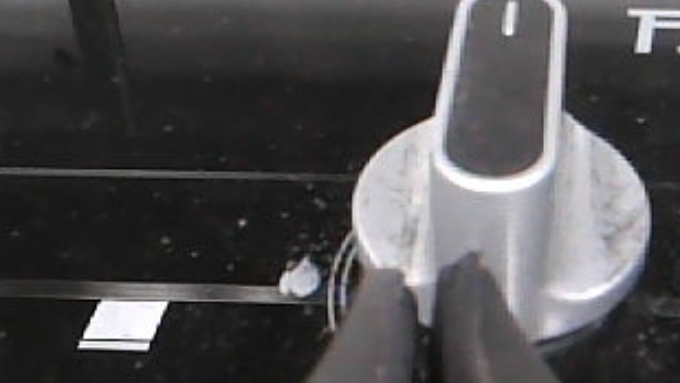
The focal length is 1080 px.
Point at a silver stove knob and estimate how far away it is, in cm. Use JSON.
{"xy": [505, 181], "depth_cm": 13.1}
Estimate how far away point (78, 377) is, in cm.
15.9
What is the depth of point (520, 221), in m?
0.133
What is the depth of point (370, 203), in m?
0.161
